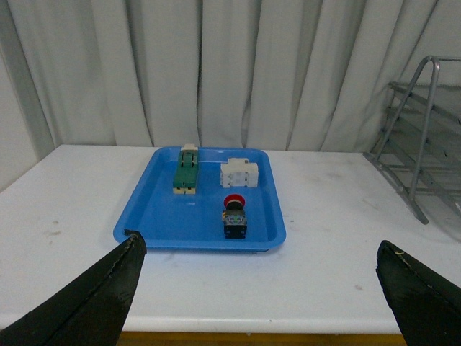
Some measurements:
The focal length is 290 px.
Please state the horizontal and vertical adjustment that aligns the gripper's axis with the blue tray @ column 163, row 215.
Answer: 5.0 inches left / 9.5 inches down
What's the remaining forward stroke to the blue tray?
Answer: about 12.8 inches
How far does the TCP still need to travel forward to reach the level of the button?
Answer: about 11.4 inches
